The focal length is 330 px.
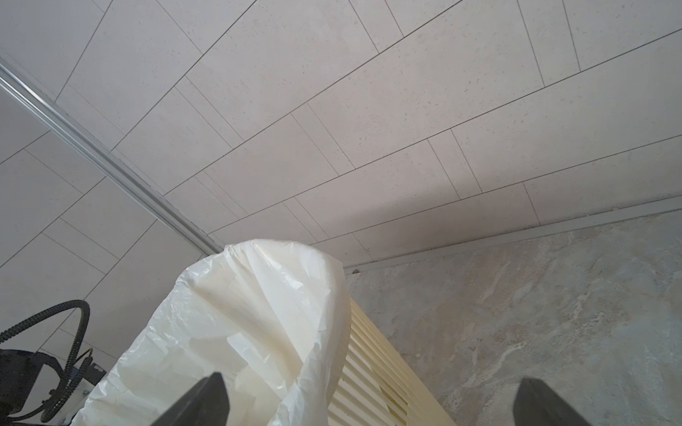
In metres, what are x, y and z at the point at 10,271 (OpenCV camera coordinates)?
(-0.567, 0.092, 0.622)

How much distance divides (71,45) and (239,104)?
287 millimetres

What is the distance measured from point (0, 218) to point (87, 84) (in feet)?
0.864

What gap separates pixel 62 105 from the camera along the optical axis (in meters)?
0.672

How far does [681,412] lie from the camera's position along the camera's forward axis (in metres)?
0.266

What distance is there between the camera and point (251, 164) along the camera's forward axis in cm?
62.2

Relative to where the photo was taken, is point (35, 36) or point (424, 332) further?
point (35, 36)

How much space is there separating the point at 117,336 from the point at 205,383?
76.6 cm

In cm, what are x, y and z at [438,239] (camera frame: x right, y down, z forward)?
(18.6, 4.8, 60.3)

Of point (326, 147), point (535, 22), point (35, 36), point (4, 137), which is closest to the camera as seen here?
point (535, 22)

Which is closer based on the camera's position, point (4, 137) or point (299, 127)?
point (299, 127)

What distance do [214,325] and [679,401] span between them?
0.439m

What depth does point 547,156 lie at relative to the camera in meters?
0.426

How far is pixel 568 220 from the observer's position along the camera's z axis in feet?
1.495

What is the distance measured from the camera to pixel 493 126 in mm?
423

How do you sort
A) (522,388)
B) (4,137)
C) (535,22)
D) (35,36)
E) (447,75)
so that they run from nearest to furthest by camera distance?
(522,388) < (535,22) < (447,75) < (35,36) < (4,137)

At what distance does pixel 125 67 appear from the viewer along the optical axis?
0.558 m

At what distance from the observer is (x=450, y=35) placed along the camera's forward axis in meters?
0.368

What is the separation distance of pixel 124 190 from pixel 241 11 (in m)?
0.512

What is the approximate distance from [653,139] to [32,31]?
92.2 cm

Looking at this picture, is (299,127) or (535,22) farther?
(299,127)

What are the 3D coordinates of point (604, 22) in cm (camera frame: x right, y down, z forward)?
(27.6, -18.5, 31.2)

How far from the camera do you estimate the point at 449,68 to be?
0.394 m
